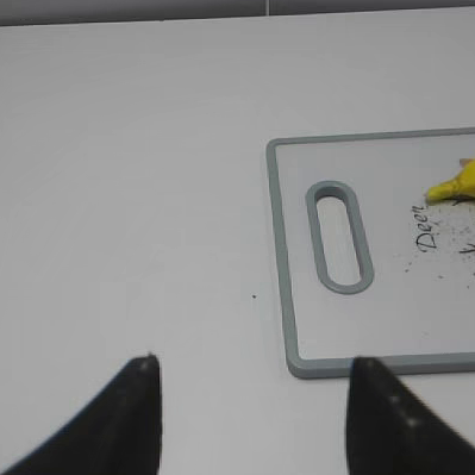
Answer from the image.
Give a pixel on a cutting board, and its distance along the optical axis in inches. Answer in JSON.
=> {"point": [336, 352], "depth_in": 15}
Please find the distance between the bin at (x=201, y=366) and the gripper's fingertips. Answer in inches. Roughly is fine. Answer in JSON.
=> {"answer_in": null}
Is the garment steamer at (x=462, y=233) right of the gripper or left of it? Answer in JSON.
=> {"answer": null}
